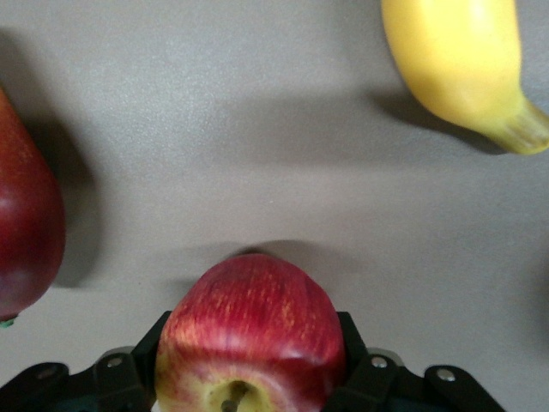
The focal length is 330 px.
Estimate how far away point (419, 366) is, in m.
0.175
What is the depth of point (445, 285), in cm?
16.1
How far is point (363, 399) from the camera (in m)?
0.085
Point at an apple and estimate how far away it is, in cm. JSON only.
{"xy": [250, 342], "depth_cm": 10.7}
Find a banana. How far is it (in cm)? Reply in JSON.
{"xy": [455, 47], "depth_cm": 10.7}
